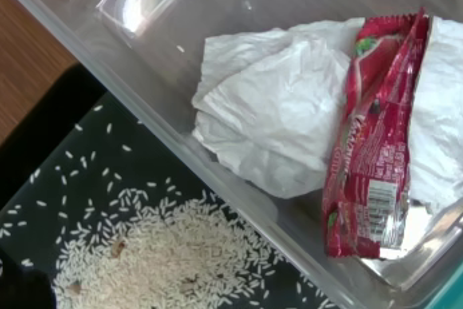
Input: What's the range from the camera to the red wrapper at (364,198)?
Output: 23.9 centimetres
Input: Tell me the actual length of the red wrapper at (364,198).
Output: 12.7 centimetres
